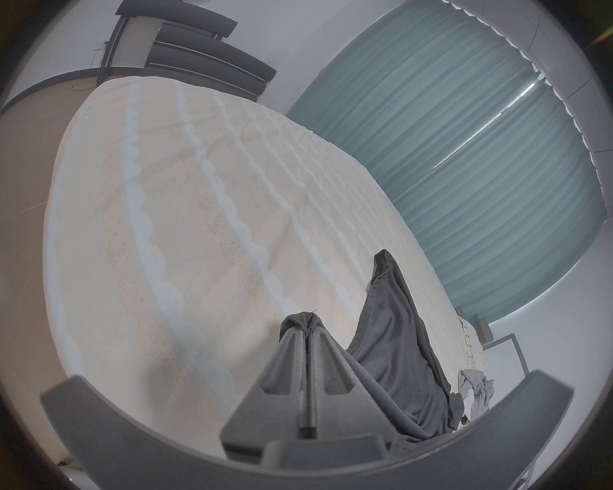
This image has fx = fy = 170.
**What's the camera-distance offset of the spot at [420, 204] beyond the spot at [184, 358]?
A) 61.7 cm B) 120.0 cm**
B)

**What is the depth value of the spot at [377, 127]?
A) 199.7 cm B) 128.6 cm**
B)

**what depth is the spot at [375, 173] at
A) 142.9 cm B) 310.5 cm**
A)

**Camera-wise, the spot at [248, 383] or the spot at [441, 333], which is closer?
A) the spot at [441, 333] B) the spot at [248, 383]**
B)

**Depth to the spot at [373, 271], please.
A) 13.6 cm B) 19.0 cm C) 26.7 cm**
C)

